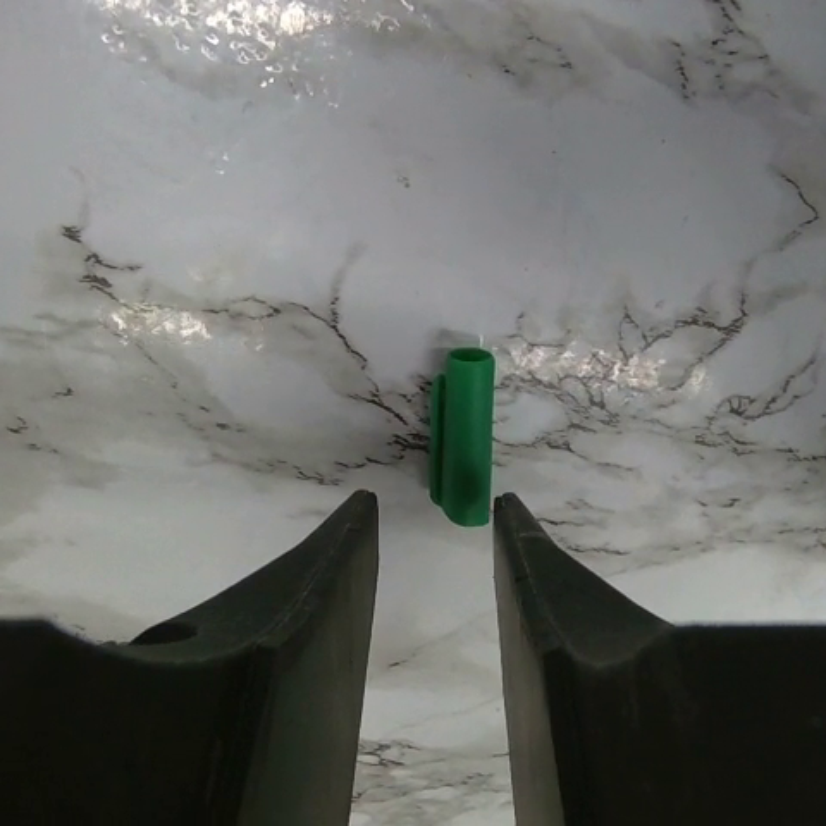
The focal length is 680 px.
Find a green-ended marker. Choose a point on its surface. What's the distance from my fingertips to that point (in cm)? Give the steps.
Where the fingertips would meet: at (436, 506), depth ≈ 14.9 cm
Green-ended marker: at (463, 391), depth ≈ 14.9 cm
Ahead = object depth - fingertip depth = 14.9 - 14.9 = 0.0 cm
Right of the fingertips ≈ 0.6 cm
Down from the fingertips ≈ -2.5 cm
Total distance = √(ahead² + right² + down²) = √(0.0² + 0.6² + (-2.5)²) = 2.6 cm
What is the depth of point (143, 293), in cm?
14.0
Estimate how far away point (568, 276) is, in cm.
15.0
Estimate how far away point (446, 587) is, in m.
0.182
